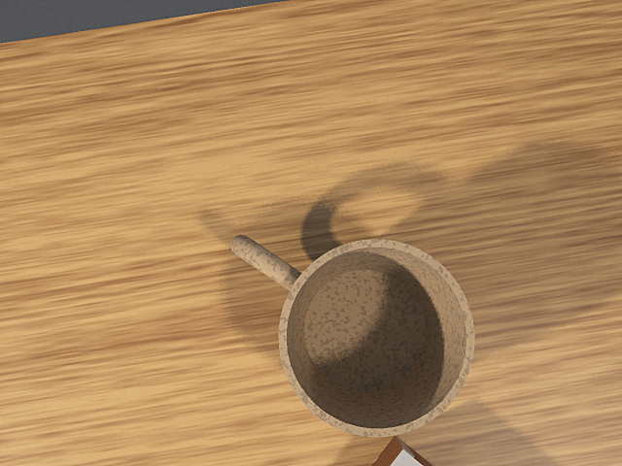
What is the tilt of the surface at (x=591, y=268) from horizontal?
~0 degrees
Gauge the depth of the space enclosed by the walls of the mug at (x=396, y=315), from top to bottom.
~6.9 cm
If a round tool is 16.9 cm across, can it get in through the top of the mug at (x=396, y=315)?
no
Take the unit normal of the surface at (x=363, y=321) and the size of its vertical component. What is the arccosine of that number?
~0 degrees
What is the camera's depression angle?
~85 degrees
